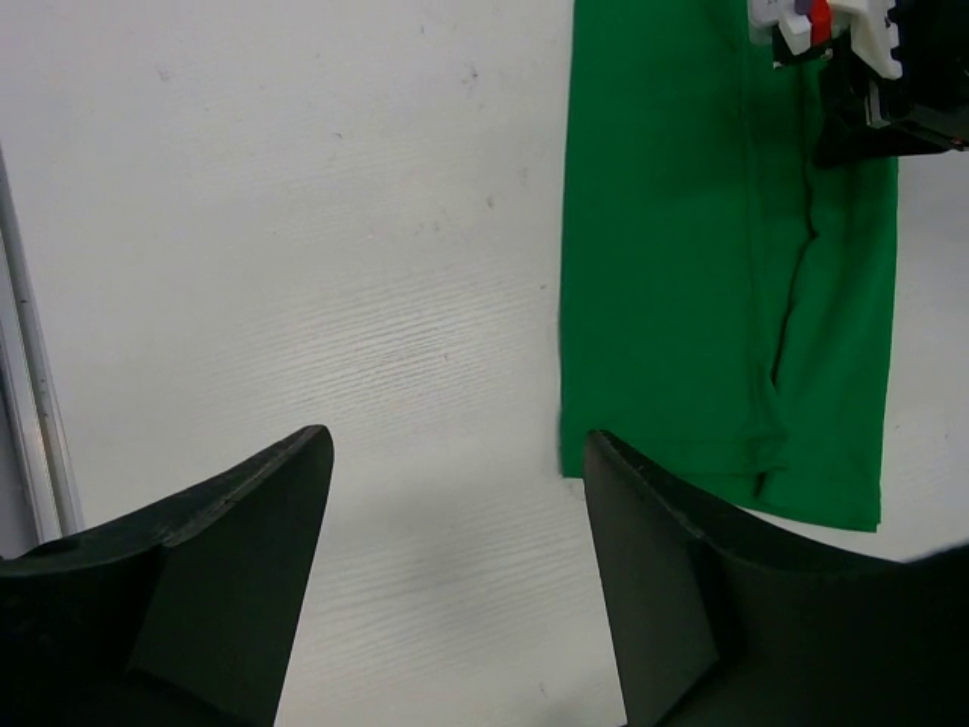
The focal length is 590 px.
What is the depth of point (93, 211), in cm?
34.8
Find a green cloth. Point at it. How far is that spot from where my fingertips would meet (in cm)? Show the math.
Where the fingertips would meet: at (456, 440), depth ≈ 14.9 cm
Green cloth: at (729, 268), depth ≈ 37.7 cm
Forward = object depth - fingertip depth = 37.7 - 14.9 = 22.8 cm
Right of the fingertips ≈ 16.6 cm
Down from the fingertips ≈ -8.3 cm
Distance = √(forward² + right² + down²) = √(22.8² + 16.6² + (-8.3)²) = 29.4 cm
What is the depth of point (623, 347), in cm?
36.6
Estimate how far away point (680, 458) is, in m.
0.361
